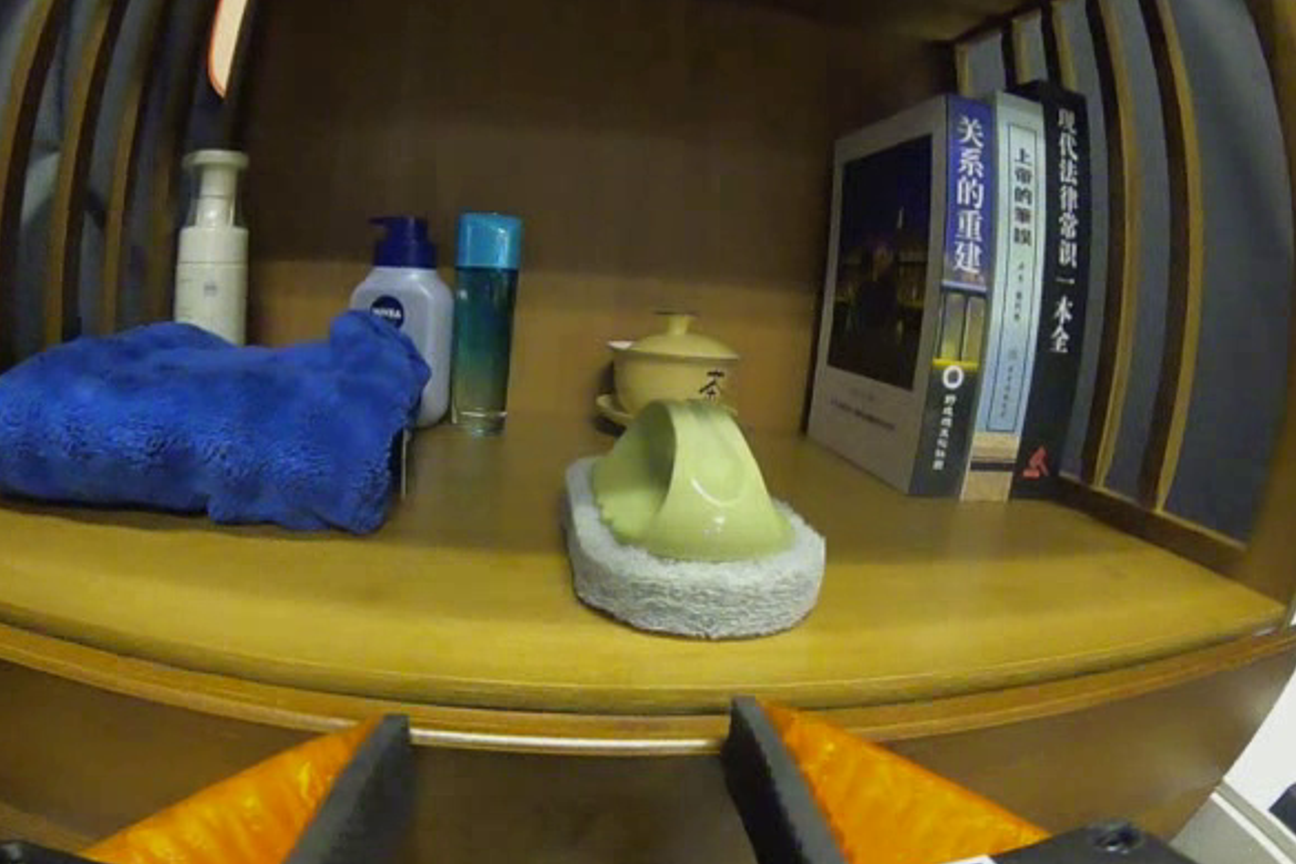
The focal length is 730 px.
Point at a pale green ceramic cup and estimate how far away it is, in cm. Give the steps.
Location: (676, 479)
Edge pixels: (612, 528), (751, 458)
Apparent size = √((751 - 612)² + (528 - 458)²) = 156 px
True size ≈ 4.5 cm
Distance from the camera = focal length × true size / apparent size = 730 × 4.5 / 156 = 21.1 cm
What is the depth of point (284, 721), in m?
0.138
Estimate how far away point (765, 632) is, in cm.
18.5
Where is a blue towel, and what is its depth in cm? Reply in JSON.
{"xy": [162, 419], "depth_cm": 20.8}
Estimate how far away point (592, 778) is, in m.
0.140
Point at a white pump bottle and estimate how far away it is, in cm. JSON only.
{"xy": [213, 242], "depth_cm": 37.1}
